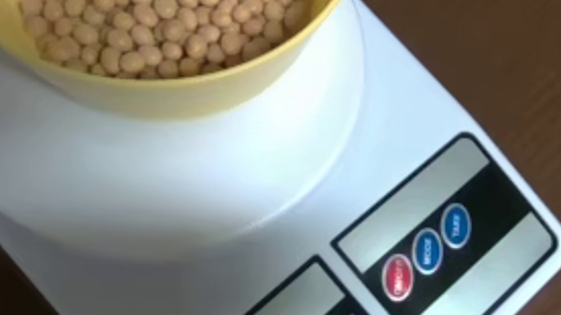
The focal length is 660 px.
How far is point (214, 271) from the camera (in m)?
0.211
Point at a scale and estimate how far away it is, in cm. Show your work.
Location: (285, 250)
Edge pixels: (58, 311), (379, 21)
Size in pixels = √((379 - 58)² + (311 - 21)²) = 433 px
True size ≈ 15.0 cm
Depth = focal length · true size / size in pixels = 660 · 15.0 / 433 = 22.9 cm
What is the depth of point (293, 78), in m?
0.218
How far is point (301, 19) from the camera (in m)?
0.205
